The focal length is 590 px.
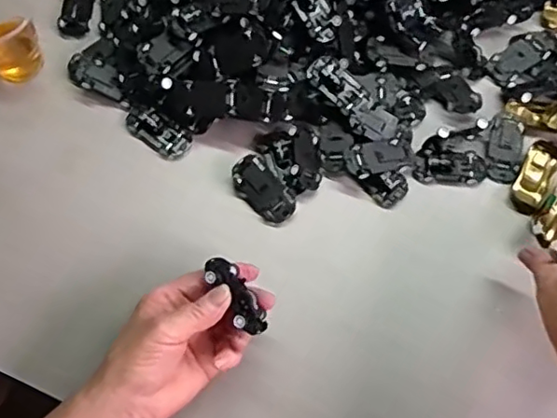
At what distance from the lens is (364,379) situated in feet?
1.55

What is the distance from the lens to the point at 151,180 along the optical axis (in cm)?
52.4

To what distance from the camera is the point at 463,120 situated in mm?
553

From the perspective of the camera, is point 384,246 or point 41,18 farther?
point 41,18

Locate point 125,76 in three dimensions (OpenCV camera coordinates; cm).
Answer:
(-14.1, -12.3, 54.5)

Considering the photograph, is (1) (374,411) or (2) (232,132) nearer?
(1) (374,411)

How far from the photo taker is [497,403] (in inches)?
18.14

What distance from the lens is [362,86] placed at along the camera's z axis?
1.749 ft

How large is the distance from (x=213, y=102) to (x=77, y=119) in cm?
12.9

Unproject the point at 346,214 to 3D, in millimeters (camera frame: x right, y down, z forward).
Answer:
(59, 4, 519)

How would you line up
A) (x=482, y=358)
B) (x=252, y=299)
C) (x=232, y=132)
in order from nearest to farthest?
(x=252, y=299)
(x=482, y=358)
(x=232, y=132)

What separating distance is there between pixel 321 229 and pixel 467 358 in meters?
0.16

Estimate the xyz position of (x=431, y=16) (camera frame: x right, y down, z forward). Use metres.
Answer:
(0.145, -0.183, 0.566)

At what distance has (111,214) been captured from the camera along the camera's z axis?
51.7 cm

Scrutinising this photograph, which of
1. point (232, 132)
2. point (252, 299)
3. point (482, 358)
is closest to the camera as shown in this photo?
point (252, 299)

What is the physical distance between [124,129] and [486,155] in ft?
1.08

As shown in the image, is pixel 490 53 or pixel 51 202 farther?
pixel 490 53

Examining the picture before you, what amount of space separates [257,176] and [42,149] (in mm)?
195

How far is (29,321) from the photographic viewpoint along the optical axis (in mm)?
484

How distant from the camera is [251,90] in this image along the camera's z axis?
0.51 meters

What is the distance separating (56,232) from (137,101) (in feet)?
0.46

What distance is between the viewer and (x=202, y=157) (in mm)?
534

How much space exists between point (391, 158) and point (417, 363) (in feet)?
0.57
